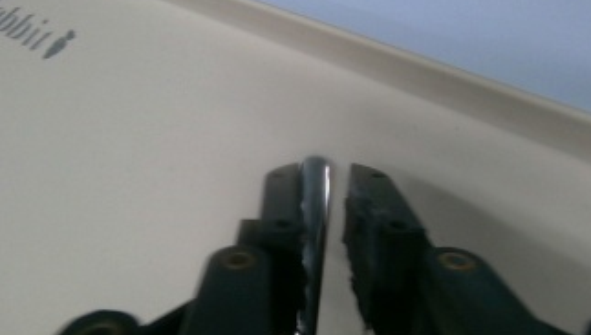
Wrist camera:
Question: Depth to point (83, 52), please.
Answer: Around 188 mm.

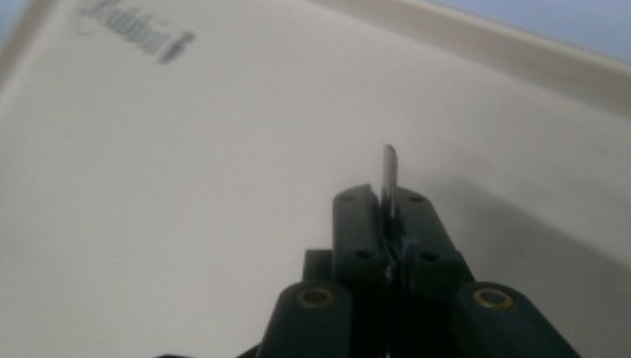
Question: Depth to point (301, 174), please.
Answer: Around 157 mm.

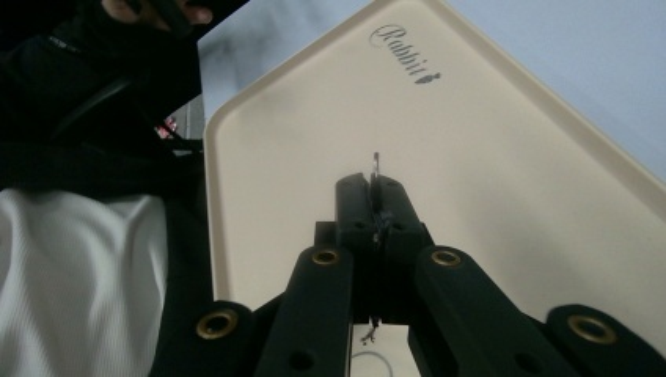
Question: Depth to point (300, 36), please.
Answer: Around 394 mm.

